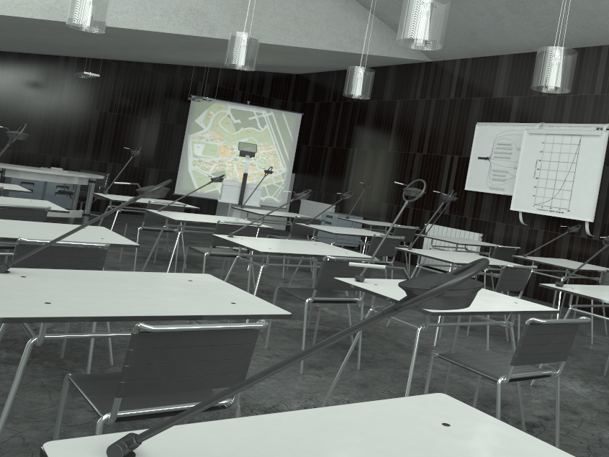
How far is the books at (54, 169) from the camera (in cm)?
848.2
